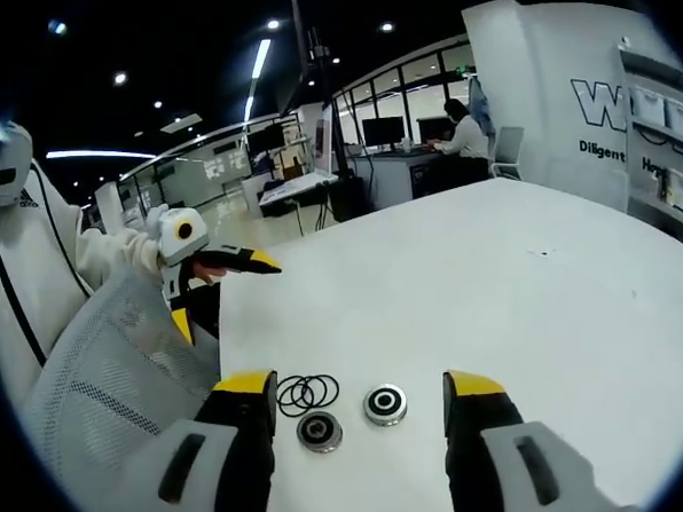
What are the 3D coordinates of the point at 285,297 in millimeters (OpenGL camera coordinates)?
(-99, -73, -420)

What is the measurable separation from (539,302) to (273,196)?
767 millimetres

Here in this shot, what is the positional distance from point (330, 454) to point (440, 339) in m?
0.18

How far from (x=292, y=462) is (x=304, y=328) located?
0.646 feet

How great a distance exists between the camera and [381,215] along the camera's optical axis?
69.6cm

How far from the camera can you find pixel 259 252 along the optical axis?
1.174 ft

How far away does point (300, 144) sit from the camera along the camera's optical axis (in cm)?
408.0

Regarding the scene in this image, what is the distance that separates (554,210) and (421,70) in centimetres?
380.7

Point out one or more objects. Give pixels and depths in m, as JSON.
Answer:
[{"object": "wheels", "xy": [320, 431], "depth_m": 0.178}]

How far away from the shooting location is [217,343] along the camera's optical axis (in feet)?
1.14

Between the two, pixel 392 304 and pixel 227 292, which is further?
pixel 227 292

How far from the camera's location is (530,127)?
1485 mm

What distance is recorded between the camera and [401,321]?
0.31m

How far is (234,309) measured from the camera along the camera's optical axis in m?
0.41

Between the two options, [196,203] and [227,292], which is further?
[196,203]

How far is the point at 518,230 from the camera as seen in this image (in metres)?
0.46

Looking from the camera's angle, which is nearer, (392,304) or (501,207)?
(392,304)

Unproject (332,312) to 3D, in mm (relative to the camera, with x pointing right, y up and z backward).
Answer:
(-13, -84, -359)
